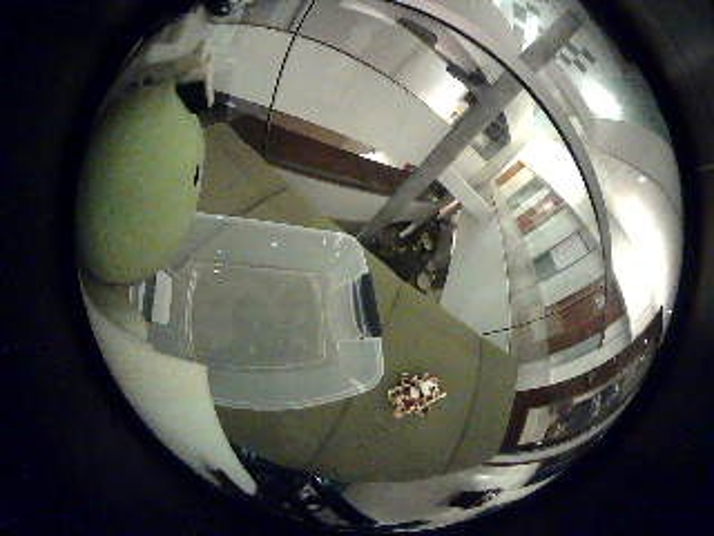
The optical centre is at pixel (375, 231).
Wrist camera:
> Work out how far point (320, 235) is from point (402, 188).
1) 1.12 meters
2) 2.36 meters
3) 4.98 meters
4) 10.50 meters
3)
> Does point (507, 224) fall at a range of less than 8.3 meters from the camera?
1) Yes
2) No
1)
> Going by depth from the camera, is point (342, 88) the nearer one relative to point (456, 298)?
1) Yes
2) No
1)
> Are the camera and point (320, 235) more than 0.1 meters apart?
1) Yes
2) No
1)
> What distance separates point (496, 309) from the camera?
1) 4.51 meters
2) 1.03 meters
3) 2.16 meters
3)
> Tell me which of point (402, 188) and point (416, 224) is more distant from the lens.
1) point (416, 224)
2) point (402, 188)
1)
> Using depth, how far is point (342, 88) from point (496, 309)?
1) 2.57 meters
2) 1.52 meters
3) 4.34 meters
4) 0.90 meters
3)
